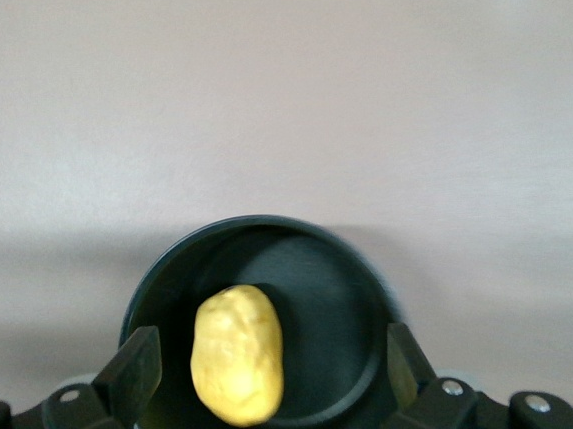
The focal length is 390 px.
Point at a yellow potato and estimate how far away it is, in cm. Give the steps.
Location: (237, 353)
Edges: (191, 356), (282, 356)
Apparent size = 282 − 191 = 91 px
Actual size ≈ 5.8 cm
Distance = focal length × actual size ÷ apparent size = 390 × 5.8 ÷ 91 = 24.9 cm
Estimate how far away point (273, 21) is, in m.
0.310
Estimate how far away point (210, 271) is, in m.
0.286
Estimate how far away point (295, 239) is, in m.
0.286
